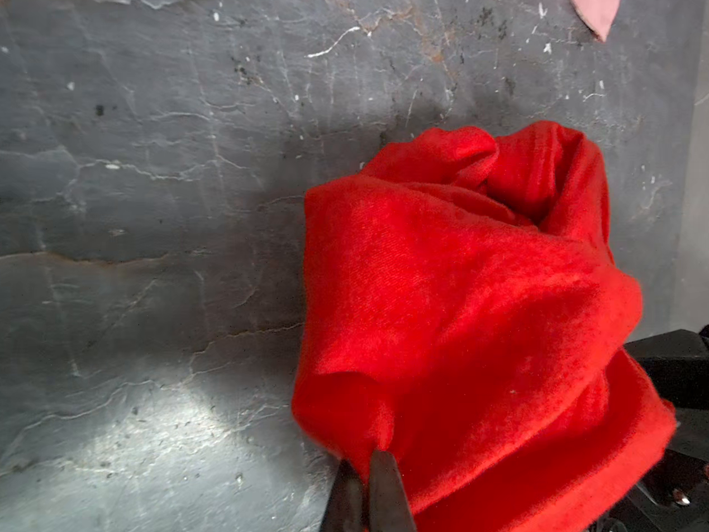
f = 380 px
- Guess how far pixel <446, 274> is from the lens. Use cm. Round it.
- approx. 11 centimeters
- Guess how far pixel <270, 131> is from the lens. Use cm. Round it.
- approx. 15 centimeters
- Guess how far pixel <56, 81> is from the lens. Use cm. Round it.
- approx. 11 centimeters
